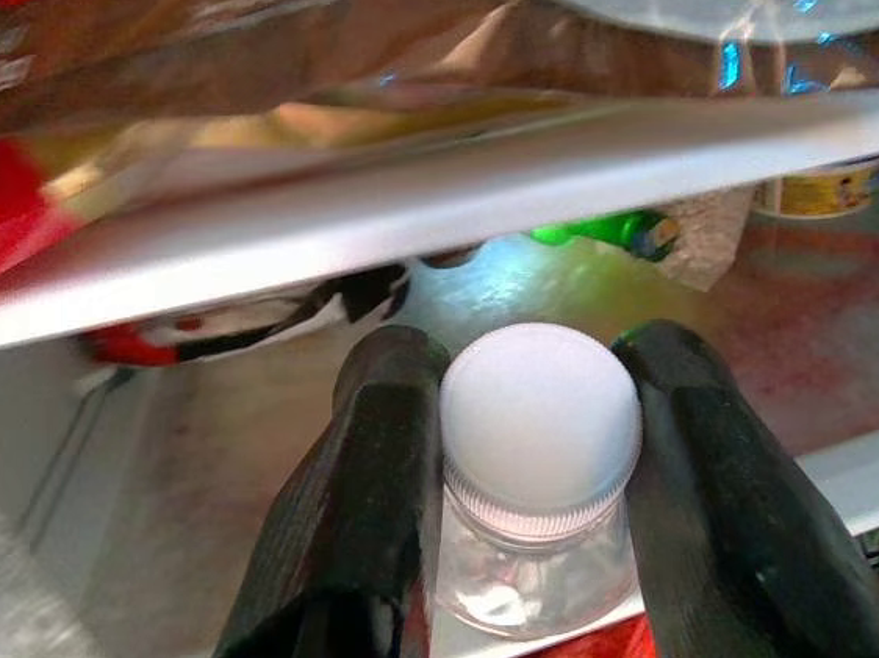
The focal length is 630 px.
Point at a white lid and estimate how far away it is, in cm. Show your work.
Pixel: (540, 411)
Opposite edges: (541, 324), (541, 539)
Apparent size = 539 - 324 = 215 px
Physical size: about 2.9 cm
Depth = focal length * physical size / apparent size = 630 * 2.9 / 215 = 8.5 cm
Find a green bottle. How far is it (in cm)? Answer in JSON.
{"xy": [645, 232], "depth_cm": 37.3}
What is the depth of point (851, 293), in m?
0.354
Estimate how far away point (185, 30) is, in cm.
9.1
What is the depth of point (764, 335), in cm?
33.3
